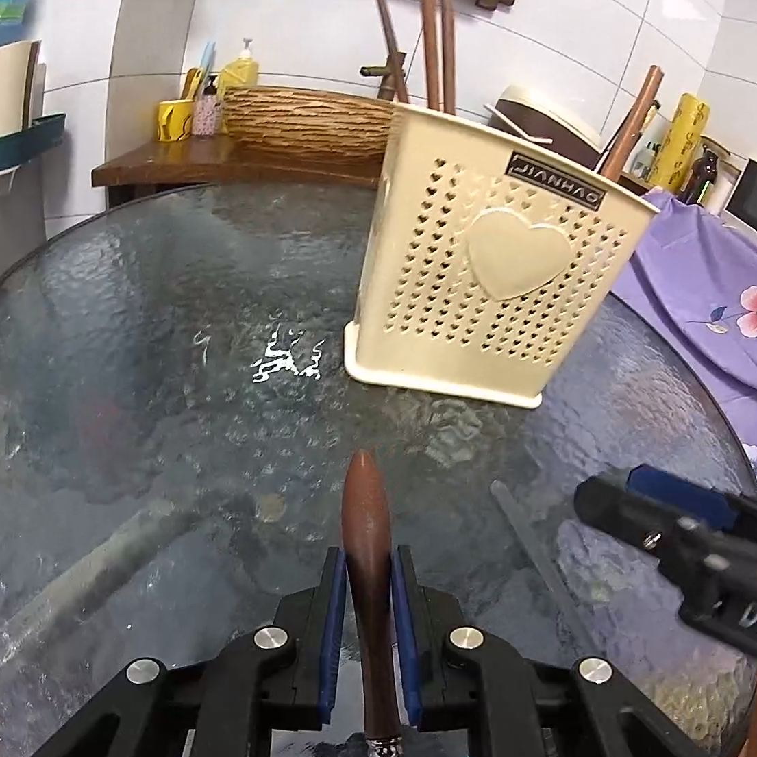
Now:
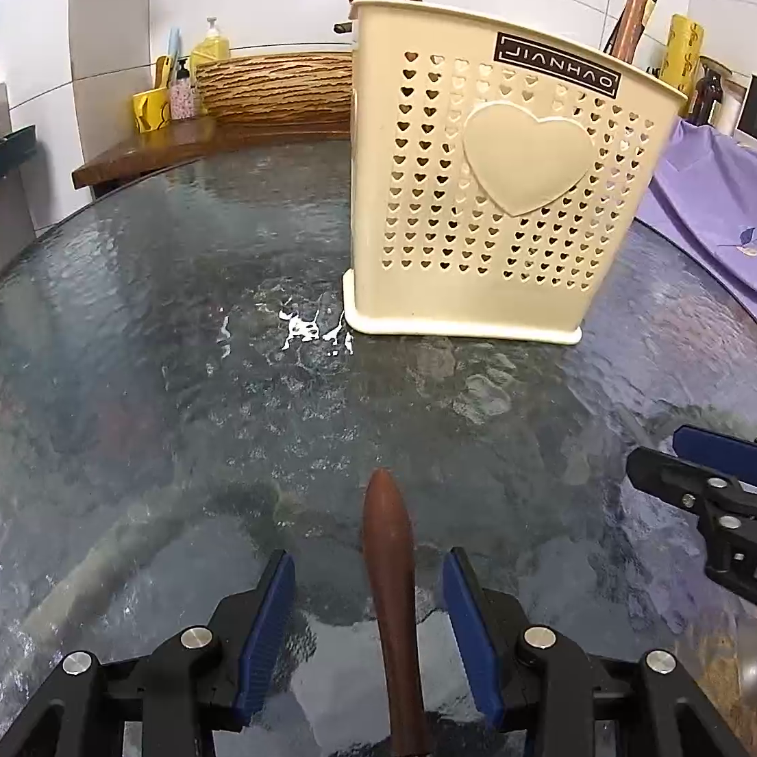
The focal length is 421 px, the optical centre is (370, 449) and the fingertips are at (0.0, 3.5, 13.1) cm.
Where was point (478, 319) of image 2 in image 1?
[456, 380]
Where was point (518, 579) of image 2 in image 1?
[466, 591]
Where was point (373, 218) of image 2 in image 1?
[384, 289]
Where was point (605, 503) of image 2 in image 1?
[544, 542]
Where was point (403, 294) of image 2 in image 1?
[397, 353]
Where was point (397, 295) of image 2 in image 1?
[392, 353]
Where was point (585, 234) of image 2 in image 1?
[554, 319]
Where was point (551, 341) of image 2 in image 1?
[514, 404]
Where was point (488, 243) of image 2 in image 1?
[473, 320]
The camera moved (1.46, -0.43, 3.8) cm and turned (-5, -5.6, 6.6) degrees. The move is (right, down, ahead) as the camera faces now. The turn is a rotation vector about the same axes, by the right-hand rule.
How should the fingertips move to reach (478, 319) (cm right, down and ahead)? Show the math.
Match in image 1: (456, 380)
Lens distortion: too large to triangulate
Depth ≈ 20.2 cm
Right of the camera ≈ 5.5 cm
Down from the camera ≈ -6.6 cm
From the fingertips = (right, down, depth) - fingertips = (5.5, -6.6, 20.2) - (0.0, 3.5, 13.1) = (5.5, -10.1, 7.1) cm
Between the fingers? no
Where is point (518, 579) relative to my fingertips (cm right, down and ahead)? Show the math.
Match in image 1: (466, 591)
Lens distortion: large, but it has little effect on this depth
Corrected for the turn = (466, 591) rotated by (5, 5.6, -6.6) degrees = (521, 540)
Shift in y = 540 - 579 = -39 px
Pixels from centre = 540 - 449 = 91 px
Depth = (focal length × move down - pixels from centre × move ahead) / shift = (421 × (-0.43) - 91 × 3.8) / (-39) = (-181.03 - 345.8) / (-39) = -526.83 / (-39) = 13.5 cm
Right of the camera ≈ 5.1 cm
Down from the camera ≈ 4.5 cm
From the fingertips = (right, down, depth) - fingertips = (5.1, 4.5, 13.5) - (0.0, 3.5, 13.1) = (5.1, 1.0, 0.4) cm
Between the fingers? no
